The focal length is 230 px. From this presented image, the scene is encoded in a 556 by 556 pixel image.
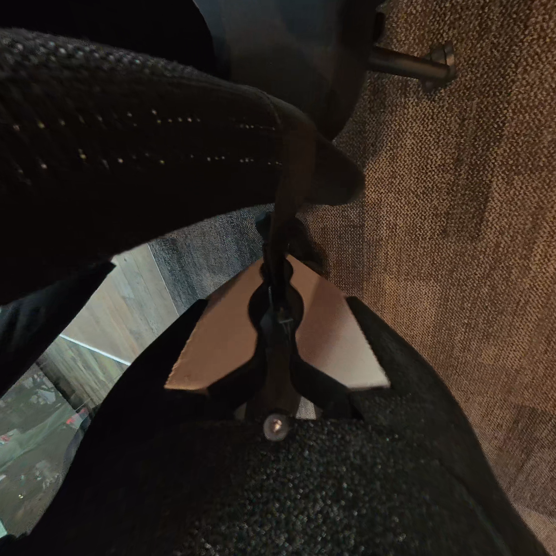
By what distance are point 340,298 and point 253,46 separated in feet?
0.682

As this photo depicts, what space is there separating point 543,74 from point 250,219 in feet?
2.266

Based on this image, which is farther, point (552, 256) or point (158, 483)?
point (552, 256)

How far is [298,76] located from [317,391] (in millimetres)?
228

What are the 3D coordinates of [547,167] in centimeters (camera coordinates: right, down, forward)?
(50.8, -20.9, 44.0)

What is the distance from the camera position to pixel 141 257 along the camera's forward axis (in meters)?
1.179

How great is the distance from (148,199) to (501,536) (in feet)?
0.407

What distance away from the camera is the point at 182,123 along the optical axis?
91mm

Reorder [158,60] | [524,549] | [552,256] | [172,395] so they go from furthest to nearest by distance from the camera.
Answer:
[552,256], [158,60], [172,395], [524,549]

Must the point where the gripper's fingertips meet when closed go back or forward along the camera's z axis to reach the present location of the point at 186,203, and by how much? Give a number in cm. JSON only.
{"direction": "back", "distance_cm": 5.4}

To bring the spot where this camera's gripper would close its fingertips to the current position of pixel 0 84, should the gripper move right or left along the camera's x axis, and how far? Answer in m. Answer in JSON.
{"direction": "left", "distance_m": 0.053}

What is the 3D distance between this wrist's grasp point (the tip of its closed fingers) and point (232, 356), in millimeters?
91

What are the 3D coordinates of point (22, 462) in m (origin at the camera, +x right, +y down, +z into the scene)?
(-3.490, 2.513, 3.185)

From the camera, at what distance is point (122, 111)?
0.074m

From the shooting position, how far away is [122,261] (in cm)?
127.8

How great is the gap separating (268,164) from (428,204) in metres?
0.568

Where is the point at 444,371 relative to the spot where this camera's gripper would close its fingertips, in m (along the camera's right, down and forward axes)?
(0.520, 0.304, 0.575)

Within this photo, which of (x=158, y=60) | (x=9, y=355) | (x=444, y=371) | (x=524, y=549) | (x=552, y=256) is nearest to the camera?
(x=524, y=549)

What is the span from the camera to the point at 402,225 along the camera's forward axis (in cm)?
59.6

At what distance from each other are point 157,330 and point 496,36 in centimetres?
174.9

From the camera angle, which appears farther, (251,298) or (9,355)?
(9,355)

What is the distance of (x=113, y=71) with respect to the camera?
0.242ft

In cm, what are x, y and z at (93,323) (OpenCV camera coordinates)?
(-155.4, 38.0, 196.7)

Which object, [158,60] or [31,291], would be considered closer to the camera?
[31,291]

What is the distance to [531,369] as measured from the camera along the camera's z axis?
612 mm

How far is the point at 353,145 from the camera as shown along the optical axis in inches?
22.24

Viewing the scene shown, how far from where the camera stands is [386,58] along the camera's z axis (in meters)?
0.375
